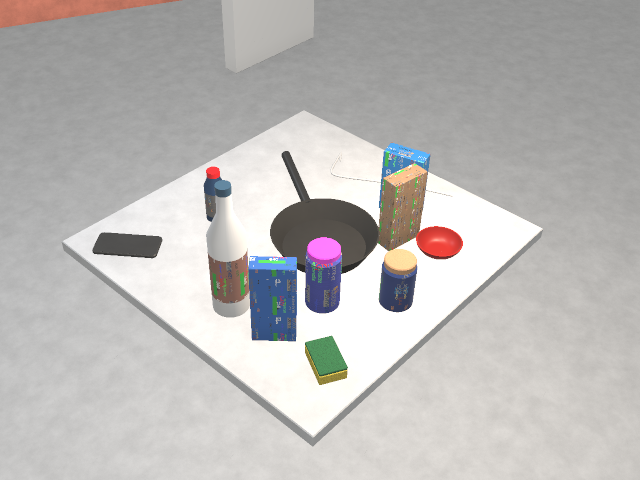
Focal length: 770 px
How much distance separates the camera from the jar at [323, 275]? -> 1.49 m
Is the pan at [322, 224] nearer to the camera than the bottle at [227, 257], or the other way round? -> the bottle
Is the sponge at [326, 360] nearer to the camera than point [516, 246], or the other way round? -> the sponge at [326, 360]
